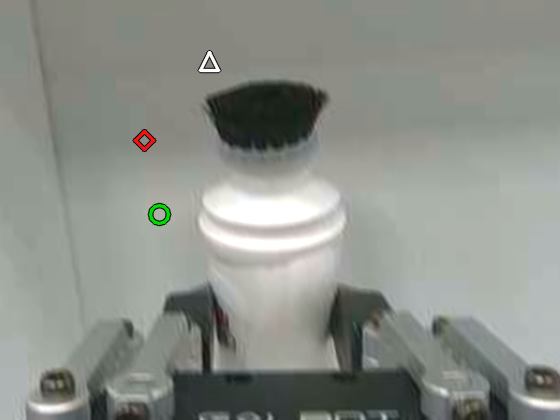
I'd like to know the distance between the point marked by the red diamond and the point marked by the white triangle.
3.6 centimeters

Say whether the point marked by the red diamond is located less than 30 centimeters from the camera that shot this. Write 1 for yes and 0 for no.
1

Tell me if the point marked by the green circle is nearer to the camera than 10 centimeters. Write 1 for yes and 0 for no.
0

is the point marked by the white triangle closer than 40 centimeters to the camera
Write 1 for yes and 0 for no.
1

